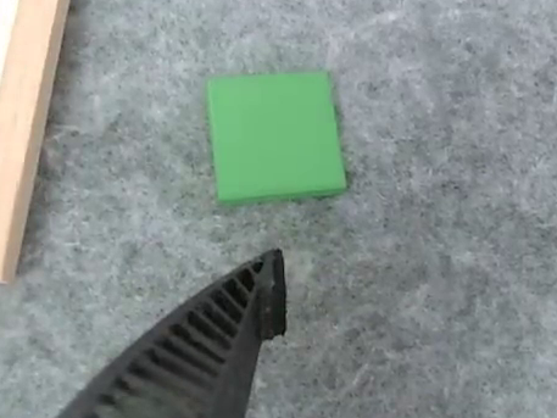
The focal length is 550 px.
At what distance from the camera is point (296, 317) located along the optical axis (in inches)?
6.09

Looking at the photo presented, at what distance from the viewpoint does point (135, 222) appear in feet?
0.51

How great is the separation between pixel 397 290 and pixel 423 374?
2.4 centimetres

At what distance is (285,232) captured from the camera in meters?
0.16

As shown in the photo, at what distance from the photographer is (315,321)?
0.15 m

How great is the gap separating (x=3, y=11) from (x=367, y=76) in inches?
4.27

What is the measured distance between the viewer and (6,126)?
14.6 cm

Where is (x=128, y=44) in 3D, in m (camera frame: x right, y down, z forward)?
(-0.044, -0.049, 0.165)

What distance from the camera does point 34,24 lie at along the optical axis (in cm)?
15.2

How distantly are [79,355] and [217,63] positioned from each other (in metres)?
0.09

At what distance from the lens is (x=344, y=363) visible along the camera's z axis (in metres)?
0.15

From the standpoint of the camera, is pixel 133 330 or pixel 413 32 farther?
pixel 413 32

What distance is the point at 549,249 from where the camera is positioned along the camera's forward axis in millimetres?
167

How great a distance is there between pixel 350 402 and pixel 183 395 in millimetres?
75

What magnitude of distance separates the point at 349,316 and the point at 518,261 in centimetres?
5.5

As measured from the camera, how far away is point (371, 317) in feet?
0.51

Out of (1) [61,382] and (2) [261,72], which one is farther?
(2) [261,72]

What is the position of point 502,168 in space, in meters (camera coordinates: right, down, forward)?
(0.071, -0.013, 0.171)

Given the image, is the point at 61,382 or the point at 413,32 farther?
the point at 413,32

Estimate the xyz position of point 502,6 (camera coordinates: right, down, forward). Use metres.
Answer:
(0.076, -0.069, 0.182)

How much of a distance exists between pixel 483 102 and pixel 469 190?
0.099 feet
